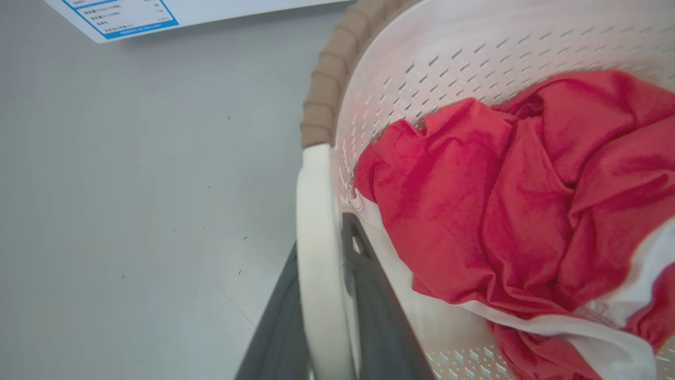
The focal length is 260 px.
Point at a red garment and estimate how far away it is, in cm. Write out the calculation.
Position in the image: (521, 193)
Opposite edges: (505, 103), (559, 314)
Size in the image = √((559 − 505)² + (314 − 103)²) = 218 px
Real size ≈ 14.0 cm
Distance = focal length × real size ÷ size in the image = 260 × 14.0 ÷ 218 = 16.7 cm
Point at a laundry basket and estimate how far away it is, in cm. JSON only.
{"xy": [436, 67], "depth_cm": 13.4}
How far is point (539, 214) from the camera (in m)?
0.161
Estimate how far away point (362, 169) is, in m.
0.162
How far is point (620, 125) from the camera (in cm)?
14.4
